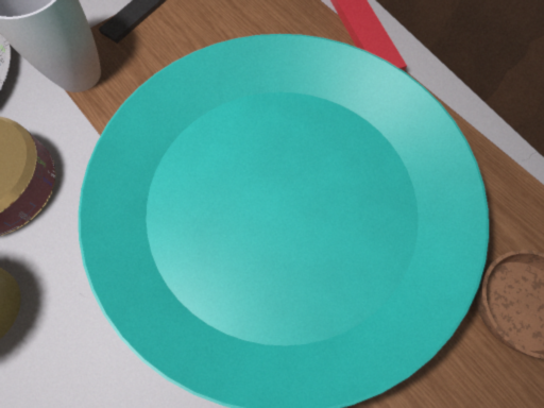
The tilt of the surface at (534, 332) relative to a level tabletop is 0 deg.
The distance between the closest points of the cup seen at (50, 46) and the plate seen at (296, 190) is 5 cm.
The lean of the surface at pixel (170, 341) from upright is 53 deg.
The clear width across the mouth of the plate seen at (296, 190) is 27 cm.
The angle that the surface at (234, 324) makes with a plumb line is 90 deg.
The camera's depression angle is 68 deg.
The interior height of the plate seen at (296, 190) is 3 cm.
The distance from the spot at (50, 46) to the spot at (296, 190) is 20 cm.
